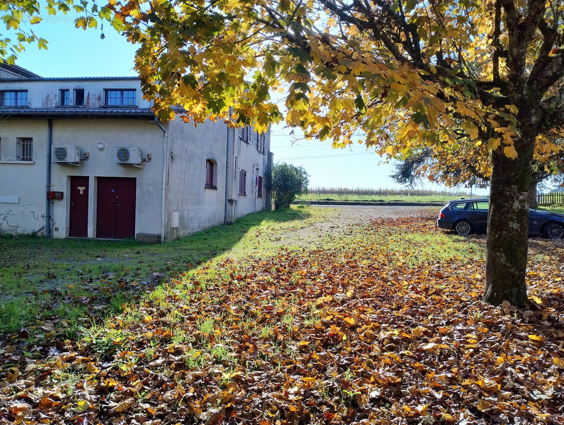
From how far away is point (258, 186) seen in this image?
2556cm

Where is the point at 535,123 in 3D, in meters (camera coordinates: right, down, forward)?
(3.40, -1.19, 4.66)

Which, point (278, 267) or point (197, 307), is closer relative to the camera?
point (197, 307)

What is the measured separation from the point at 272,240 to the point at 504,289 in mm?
8199

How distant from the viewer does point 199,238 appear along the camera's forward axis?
42.7 feet

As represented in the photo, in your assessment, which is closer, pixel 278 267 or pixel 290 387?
pixel 290 387

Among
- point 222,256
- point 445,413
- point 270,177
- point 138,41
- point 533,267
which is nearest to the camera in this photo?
point 445,413

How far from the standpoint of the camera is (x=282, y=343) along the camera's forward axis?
156 inches

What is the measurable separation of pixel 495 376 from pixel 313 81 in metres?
3.40

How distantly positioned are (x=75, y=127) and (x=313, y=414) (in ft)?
42.7

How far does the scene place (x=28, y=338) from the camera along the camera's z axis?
4.07 meters

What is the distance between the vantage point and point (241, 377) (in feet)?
10.7

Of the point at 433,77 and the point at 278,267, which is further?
the point at 278,267

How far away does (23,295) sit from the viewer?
18.5ft

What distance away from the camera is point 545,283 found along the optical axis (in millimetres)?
6074

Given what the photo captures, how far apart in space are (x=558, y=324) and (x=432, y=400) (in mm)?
2518

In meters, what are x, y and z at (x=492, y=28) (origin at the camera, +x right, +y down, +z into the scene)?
(3.37, -2.93, 5.56)

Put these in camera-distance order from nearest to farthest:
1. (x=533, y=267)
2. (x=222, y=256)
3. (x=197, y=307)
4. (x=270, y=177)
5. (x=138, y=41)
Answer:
(x=138, y=41)
(x=197, y=307)
(x=533, y=267)
(x=222, y=256)
(x=270, y=177)

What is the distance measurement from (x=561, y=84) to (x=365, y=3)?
4.05 m

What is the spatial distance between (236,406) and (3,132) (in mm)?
14597

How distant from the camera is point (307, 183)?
2788cm

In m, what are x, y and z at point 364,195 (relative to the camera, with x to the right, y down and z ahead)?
(12.19, -2.48, 51.69)

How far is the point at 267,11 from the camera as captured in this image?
4.12 metres
